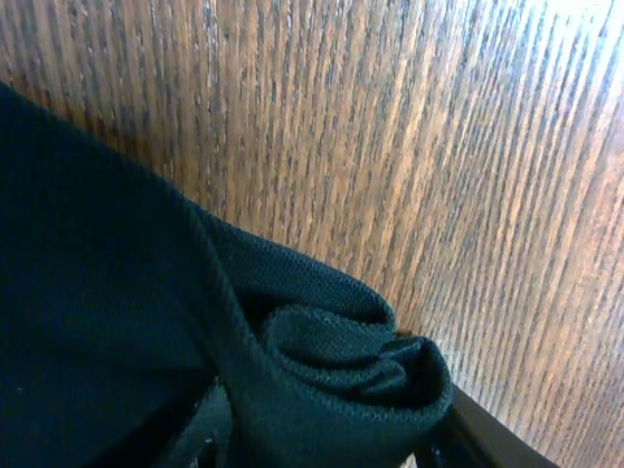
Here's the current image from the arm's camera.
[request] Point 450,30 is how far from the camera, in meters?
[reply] 0.066 meters
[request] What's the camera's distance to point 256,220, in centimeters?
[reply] 8.0 centimeters
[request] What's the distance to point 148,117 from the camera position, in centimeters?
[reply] 7.1 centimeters
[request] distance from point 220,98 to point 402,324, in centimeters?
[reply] 5.8 centimeters
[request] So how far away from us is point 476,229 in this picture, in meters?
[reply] 0.081 meters
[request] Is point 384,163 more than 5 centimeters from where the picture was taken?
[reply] yes
